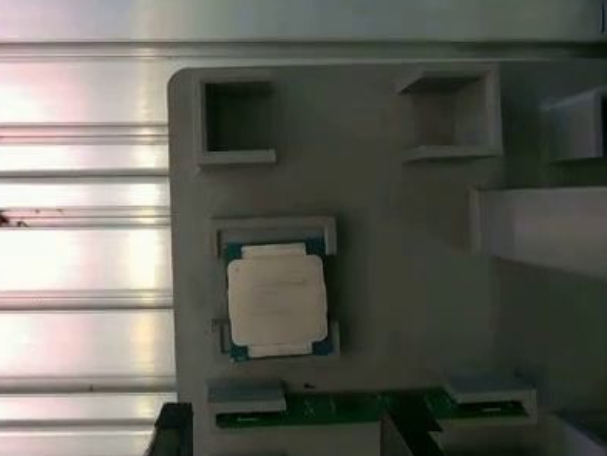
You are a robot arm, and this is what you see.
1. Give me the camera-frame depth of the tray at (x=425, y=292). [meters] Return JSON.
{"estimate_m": 0.30}
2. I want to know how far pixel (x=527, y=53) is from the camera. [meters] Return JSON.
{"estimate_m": 0.30}
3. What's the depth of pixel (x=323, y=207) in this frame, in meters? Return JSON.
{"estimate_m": 0.29}
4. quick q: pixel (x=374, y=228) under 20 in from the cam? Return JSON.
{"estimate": true}
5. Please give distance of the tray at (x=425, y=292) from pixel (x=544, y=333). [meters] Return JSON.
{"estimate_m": 0.06}
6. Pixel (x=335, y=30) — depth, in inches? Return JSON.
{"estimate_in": 11}
